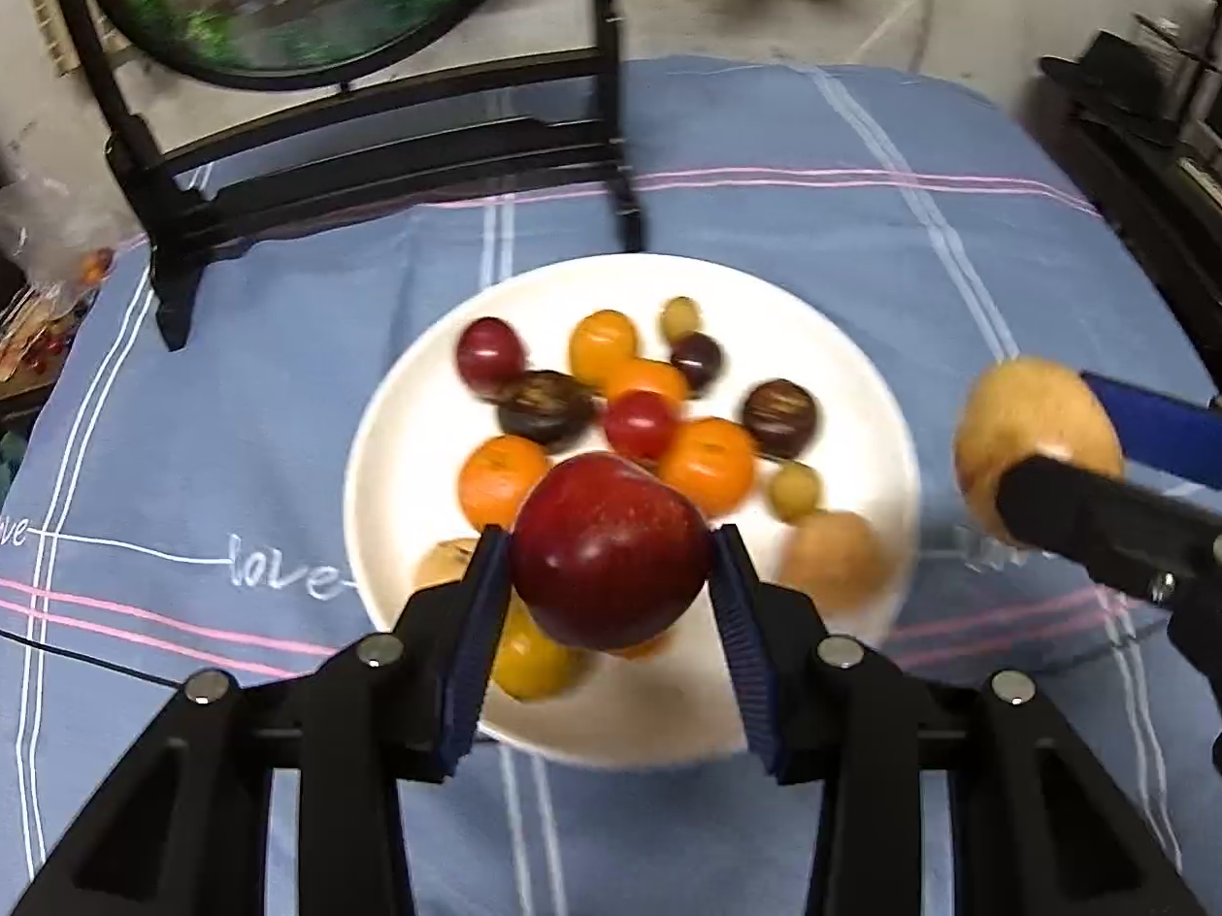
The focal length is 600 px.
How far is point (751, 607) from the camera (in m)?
0.092
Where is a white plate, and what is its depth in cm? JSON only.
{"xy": [664, 709], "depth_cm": 20.7}
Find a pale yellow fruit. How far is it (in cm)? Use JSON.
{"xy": [1025, 407], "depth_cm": 9.6}
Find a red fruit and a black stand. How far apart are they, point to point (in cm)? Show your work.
Red fruit: pixel (610, 551), depth ≈ 10.6 cm
Black stand: pixel (189, 232), depth ≈ 36.2 cm
Offset across the image ≈ 35.0 cm
Depth offset = 36.2 − 10.6 = 25.6 cm
Straight-line distance = √(offset across the image² + depth offset²) = √(35.0² + 25.6²) = 43.4 cm
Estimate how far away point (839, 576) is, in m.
0.212
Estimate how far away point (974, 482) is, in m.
0.102
